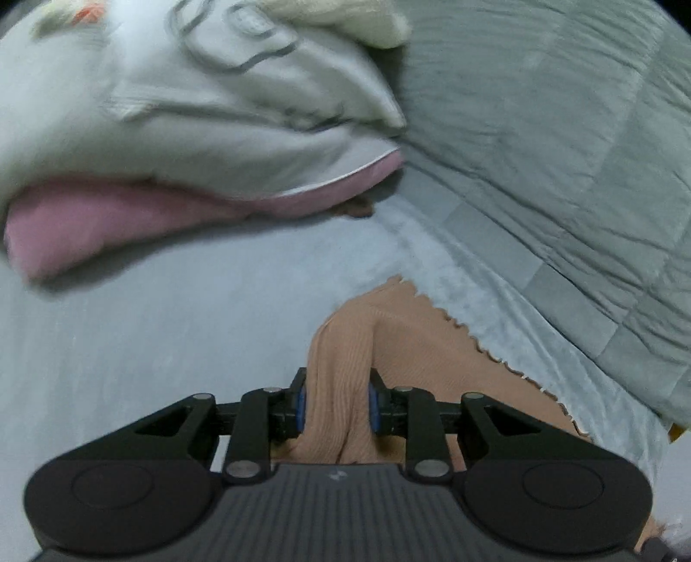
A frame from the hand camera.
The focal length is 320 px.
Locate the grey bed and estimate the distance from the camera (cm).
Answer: x=151, y=346, 19.4 cm
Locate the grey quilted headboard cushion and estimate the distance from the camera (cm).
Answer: x=562, y=130, 27.5 cm
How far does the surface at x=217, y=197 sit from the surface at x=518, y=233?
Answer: around 35.0 cm
